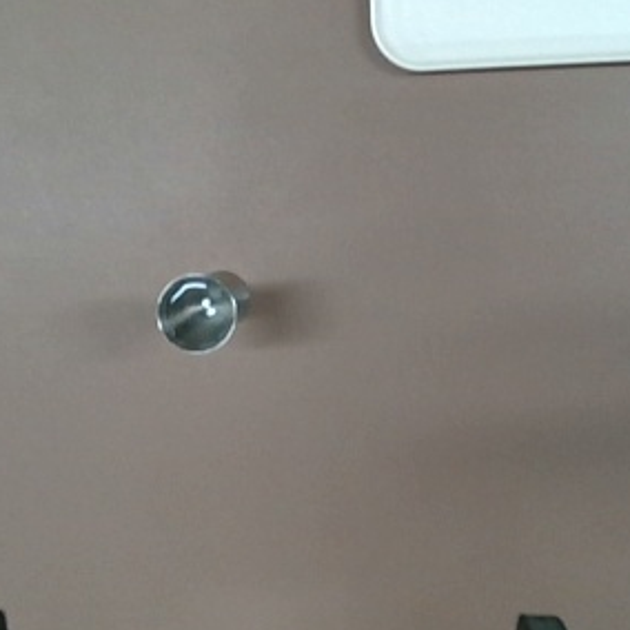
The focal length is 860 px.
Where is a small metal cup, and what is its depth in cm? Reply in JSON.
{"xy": [198, 311], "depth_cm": 52.0}
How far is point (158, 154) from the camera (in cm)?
61.1
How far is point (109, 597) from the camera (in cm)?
65.5
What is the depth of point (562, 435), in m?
0.630
